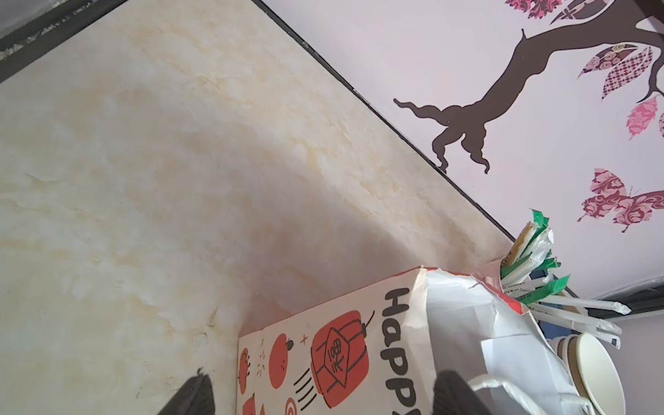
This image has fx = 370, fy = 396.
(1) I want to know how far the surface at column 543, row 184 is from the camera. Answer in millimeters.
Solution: 781 mm.
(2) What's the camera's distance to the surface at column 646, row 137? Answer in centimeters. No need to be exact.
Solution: 66 cm.
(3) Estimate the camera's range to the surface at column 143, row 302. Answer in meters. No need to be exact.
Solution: 0.34 m.
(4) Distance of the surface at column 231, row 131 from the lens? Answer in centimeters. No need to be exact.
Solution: 48 cm.
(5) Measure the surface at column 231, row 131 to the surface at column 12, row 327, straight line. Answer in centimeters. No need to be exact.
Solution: 29 cm.
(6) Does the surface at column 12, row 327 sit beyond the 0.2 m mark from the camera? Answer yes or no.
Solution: Yes.
